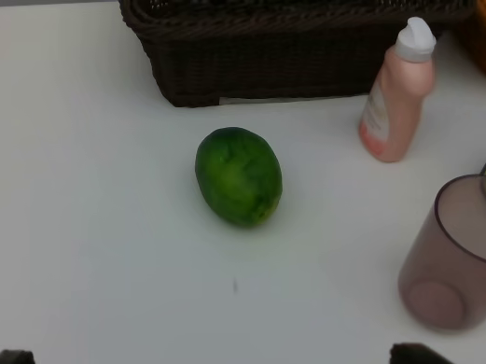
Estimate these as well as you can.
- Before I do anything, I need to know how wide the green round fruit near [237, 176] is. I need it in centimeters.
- ~6.4 centimeters
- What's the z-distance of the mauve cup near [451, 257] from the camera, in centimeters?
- ~33.4 centimeters
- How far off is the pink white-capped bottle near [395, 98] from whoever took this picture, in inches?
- ~17.4 inches
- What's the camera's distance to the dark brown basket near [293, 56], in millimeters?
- ~487 millimeters
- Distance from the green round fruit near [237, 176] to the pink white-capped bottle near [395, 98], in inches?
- ~5.5 inches
